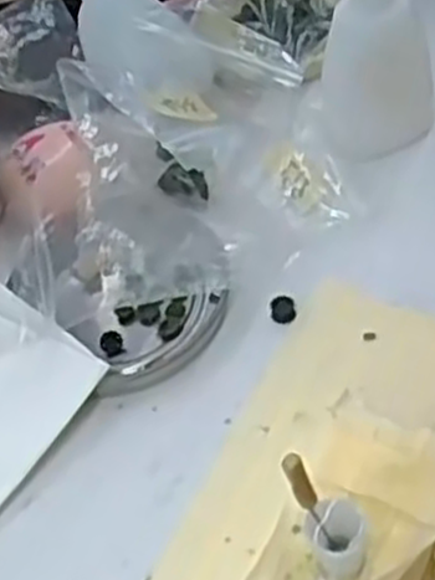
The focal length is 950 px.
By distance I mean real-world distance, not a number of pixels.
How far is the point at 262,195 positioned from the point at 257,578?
0.540 feet

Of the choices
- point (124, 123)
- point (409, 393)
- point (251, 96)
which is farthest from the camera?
point (251, 96)

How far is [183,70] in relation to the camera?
1.272ft

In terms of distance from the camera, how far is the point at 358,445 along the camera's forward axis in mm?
259

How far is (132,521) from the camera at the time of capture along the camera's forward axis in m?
0.295

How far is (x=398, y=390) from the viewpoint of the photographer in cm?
30.7

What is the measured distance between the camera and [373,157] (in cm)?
37.0

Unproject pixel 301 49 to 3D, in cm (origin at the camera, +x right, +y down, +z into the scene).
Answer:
(3.6, -10.5, 40.5)

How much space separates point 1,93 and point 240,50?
104mm

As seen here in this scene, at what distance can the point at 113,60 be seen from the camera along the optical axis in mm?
404

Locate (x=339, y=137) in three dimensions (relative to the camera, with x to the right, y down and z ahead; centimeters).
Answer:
(4.9, -6.1, 37.6)

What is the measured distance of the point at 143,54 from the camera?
0.395 m

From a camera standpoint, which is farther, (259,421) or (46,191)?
(46,191)

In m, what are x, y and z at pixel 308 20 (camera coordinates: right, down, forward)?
(0.041, -0.121, 0.417)

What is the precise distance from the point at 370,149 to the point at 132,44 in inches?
4.39

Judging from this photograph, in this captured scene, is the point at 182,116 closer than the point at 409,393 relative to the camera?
No

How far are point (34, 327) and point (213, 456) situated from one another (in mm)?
73

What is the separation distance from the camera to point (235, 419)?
1.020ft

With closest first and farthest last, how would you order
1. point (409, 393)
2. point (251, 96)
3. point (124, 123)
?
1. point (409, 393)
2. point (124, 123)
3. point (251, 96)

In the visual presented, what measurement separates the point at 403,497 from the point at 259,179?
162mm

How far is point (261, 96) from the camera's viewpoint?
15.68 inches

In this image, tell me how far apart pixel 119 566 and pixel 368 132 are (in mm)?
185

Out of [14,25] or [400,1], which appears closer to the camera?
[400,1]
